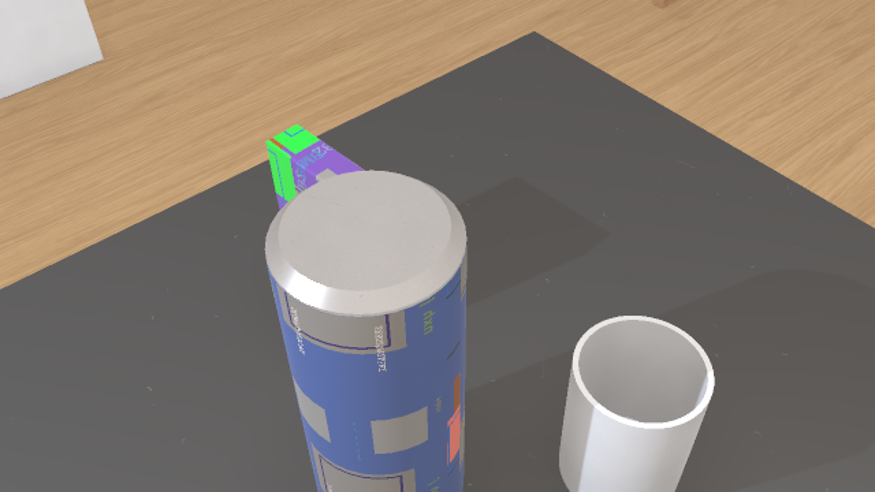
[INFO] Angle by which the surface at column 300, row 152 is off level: 1°
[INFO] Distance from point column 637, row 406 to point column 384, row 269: 0.157 meters
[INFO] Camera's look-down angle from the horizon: 45°
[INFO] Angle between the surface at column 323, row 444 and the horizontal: 90°
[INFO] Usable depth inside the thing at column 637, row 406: 0.058 meters
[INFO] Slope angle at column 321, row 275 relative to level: 0°
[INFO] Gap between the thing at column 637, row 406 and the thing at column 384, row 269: 0.036 meters
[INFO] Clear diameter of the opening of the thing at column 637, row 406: 0.042 meters
